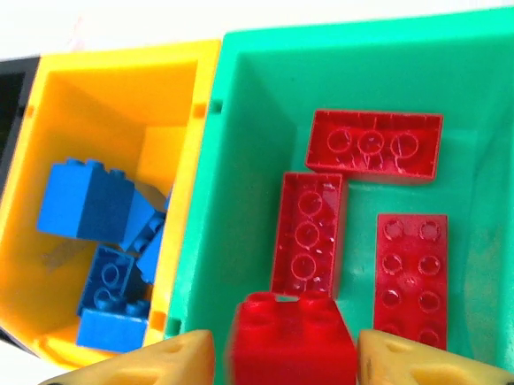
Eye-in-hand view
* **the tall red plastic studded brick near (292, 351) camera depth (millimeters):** 81
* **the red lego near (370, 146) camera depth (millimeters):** 174
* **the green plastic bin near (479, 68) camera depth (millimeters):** 125
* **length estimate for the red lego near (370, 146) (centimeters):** 6.2
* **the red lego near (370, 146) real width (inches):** 1.3
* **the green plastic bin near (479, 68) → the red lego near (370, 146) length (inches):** 2.3
